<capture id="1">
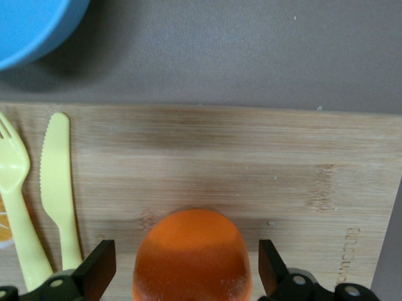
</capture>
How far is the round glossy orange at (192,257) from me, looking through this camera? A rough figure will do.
That's 130 mm.

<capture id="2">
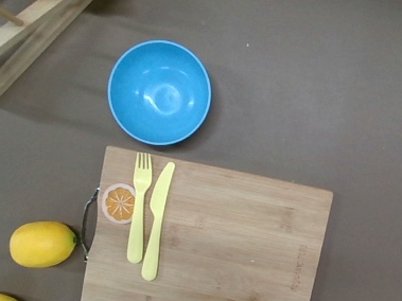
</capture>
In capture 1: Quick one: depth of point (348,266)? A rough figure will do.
Depth: 190 mm.

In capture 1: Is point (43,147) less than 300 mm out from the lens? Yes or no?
Yes

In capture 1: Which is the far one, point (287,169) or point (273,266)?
Point (287,169), I'd say.

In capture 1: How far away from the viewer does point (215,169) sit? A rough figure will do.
Approximately 166 mm.

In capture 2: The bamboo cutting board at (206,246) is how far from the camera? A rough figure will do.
586 mm or so.

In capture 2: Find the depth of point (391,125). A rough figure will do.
Around 563 mm.

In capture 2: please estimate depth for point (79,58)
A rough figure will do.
Approximately 632 mm.

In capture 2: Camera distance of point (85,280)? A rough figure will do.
It's about 612 mm away.

